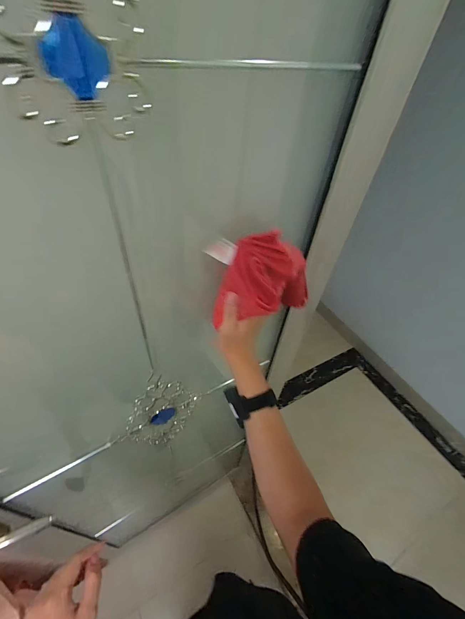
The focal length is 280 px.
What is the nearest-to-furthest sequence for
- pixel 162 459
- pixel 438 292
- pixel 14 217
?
pixel 438 292, pixel 14 217, pixel 162 459

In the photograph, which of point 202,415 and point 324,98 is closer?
point 324,98

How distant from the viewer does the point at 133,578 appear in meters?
1.103

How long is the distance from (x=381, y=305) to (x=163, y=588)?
4.605 feet

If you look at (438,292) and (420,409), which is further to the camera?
(420,409)

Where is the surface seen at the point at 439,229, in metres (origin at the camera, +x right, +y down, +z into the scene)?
(0.228, -0.089, 0.311)

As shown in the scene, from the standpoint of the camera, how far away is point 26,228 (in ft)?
1.922

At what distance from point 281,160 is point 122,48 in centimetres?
25.3

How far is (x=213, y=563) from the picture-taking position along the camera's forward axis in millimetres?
1216

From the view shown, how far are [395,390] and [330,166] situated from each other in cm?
169.7

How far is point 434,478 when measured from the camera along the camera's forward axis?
1.445 metres

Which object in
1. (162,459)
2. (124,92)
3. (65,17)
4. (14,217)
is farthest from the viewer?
(162,459)

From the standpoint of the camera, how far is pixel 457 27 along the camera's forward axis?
0.322 m

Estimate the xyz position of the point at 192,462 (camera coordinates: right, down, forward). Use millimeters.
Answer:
(-195, 750, 1383)

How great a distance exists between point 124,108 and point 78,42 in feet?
0.135

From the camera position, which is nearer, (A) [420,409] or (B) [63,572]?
(B) [63,572]

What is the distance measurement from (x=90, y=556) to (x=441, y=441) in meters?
1.761

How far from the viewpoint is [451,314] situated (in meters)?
0.316

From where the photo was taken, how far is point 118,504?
50.82 inches

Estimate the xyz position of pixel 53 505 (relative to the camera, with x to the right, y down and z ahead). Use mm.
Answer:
(-745, 814, 1173)

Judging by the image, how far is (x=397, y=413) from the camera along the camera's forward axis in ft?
5.202

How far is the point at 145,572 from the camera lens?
44.58 inches

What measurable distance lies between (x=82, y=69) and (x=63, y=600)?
51.1cm
